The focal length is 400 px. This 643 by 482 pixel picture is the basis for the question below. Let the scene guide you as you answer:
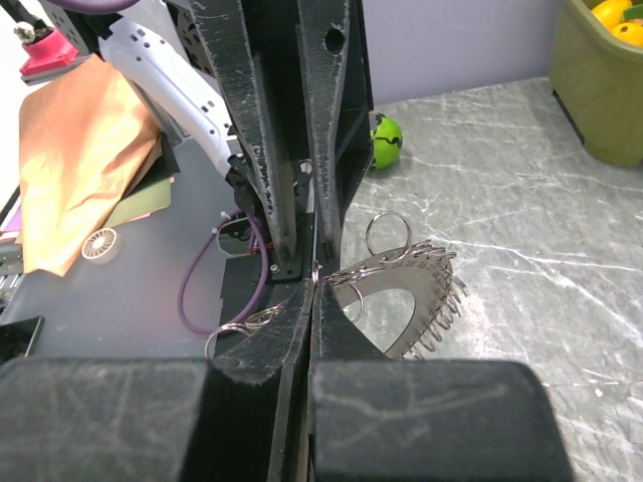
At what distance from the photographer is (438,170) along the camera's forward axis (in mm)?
589

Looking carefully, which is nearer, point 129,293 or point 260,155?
point 260,155

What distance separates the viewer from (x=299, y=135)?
0.194 meters

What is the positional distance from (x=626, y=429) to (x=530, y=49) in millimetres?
590

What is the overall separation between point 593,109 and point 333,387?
23.52 inches

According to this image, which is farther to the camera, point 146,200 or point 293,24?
point 146,200

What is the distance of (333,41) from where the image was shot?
0.490ft

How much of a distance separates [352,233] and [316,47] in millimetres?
415

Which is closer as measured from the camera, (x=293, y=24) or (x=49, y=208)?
(x=293, y=24)

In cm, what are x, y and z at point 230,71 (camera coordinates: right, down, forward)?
(-3.8, -6.5, 15.2)

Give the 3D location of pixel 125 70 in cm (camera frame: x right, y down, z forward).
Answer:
(-23.4, -19.3, 44.8)

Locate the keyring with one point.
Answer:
(427, 291)

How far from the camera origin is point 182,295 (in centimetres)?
55.2

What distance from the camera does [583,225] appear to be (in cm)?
48.1

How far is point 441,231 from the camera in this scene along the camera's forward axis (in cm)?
52.4

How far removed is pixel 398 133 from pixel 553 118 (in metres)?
0.244

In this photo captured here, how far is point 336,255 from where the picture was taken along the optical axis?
0.485 ft

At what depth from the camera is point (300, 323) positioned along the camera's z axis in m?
0.099
